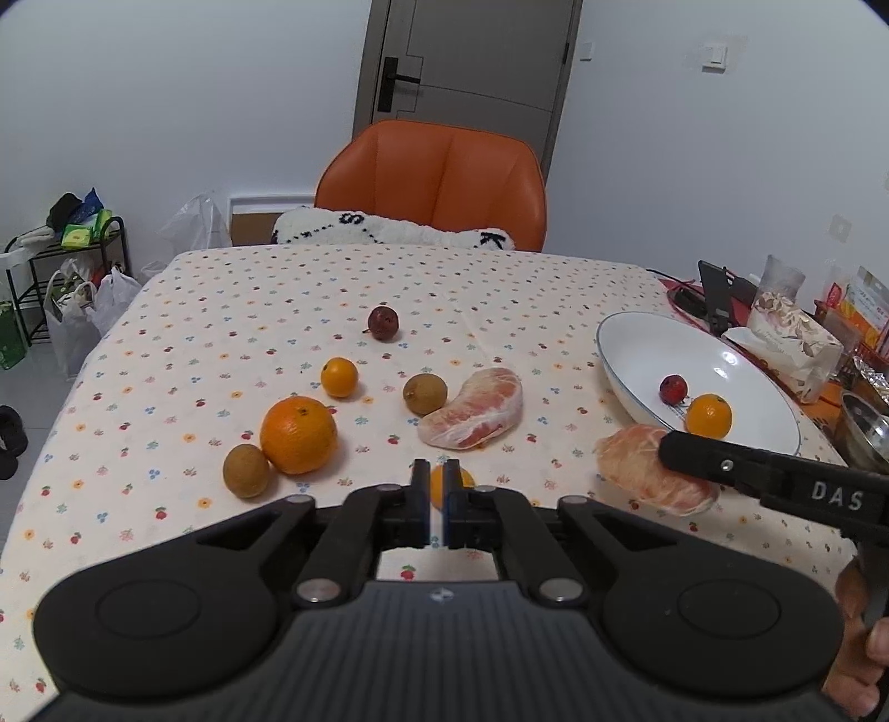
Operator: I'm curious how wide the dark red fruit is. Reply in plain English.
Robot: Roughly 0.027 metres.
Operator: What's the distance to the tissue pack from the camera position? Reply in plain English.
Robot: Roughly 0.359 metres from the viewpoint.
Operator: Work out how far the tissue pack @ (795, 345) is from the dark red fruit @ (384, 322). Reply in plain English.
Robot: Roughly 0.470 metres in a straight line.
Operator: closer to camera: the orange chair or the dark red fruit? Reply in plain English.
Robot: The dark red fruit is closer.
